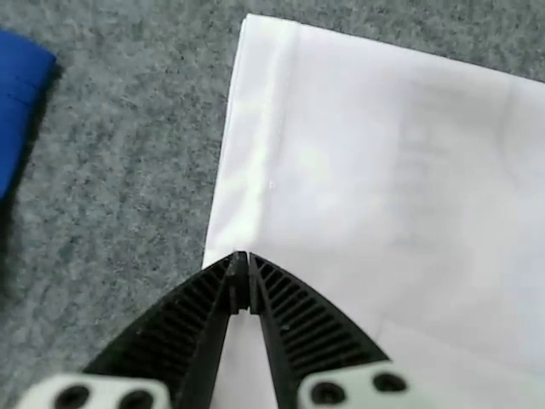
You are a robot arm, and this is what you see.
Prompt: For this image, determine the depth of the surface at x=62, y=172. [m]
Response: About 0.134 m from the camera.

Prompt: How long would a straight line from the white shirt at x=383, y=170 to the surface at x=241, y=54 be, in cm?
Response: Roughly 6.7 cm in a straight line.

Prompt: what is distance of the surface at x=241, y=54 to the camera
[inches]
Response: Close to 5.5 in.

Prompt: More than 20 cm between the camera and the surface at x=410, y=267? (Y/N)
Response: N

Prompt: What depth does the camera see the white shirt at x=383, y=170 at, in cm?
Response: Roughly 14.3 cm from the viewpoint.

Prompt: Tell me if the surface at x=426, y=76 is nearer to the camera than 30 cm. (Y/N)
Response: Y

